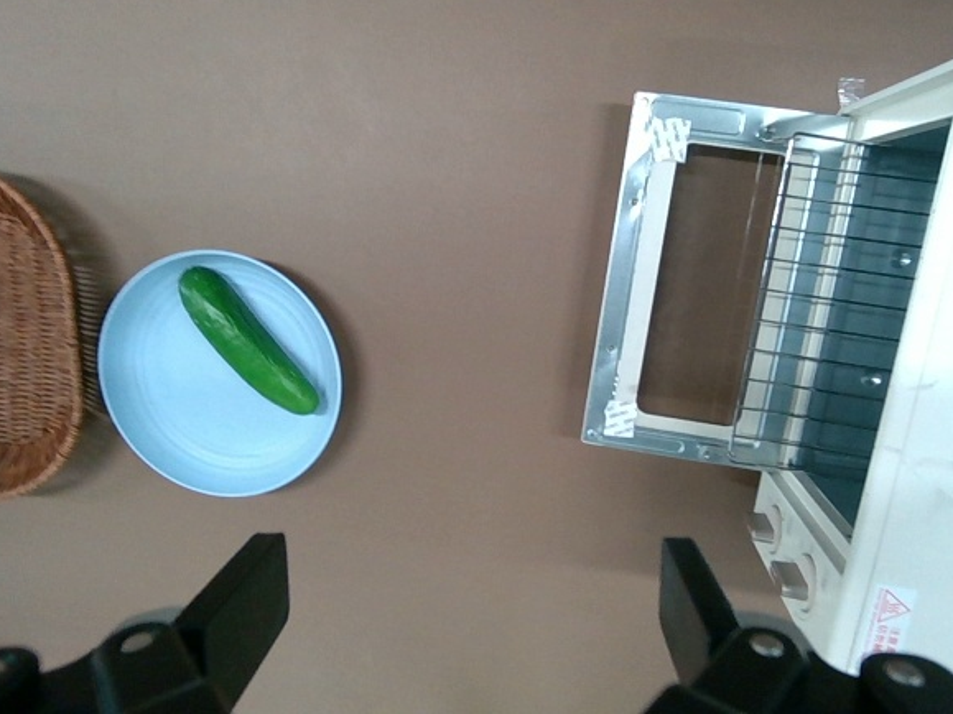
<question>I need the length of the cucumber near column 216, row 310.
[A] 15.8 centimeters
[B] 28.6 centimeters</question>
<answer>[A]</answer>
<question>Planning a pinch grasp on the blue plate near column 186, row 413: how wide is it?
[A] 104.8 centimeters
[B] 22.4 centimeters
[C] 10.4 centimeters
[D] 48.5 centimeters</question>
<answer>[B]</answer>
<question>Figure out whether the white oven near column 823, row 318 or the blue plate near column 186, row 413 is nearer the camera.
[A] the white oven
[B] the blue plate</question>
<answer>[A]</answer>
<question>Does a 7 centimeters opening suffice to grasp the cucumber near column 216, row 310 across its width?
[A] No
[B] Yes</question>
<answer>[B]</answer>
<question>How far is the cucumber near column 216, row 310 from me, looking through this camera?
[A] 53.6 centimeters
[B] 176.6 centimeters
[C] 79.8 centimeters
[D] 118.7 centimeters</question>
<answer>[A]</answer>
